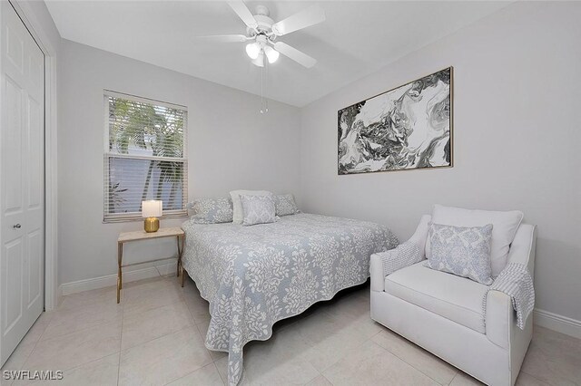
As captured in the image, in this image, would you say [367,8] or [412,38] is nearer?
[367,8]

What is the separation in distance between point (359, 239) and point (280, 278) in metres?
0.98

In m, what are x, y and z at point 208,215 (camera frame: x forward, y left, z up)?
(2.69, 1.00, -0.27)

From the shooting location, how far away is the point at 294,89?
11.4 ft

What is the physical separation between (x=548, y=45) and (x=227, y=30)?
275 cm

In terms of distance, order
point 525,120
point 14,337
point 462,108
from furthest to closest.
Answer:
point 462,108 > point 525,120 > point 14,337

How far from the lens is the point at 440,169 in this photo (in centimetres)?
237

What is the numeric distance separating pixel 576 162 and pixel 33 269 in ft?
14.2

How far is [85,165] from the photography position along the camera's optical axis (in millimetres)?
2412

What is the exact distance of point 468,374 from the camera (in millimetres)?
1344

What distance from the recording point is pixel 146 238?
7.50 feet

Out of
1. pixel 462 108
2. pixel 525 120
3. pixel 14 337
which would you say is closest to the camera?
pixel 14 337

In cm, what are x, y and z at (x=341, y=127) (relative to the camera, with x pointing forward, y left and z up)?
(343, -79, 102)

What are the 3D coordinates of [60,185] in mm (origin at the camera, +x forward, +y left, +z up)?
(2271, 2360, 79)

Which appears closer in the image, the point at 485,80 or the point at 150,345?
the point at 150,345

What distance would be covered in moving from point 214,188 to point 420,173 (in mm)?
2702

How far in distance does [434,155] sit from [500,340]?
1.76 m

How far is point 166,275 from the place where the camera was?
2861 mm

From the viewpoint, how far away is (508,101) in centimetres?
195

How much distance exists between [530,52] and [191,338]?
358 cm

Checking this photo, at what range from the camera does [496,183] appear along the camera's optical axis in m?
2.02

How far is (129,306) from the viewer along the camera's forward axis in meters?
2.13
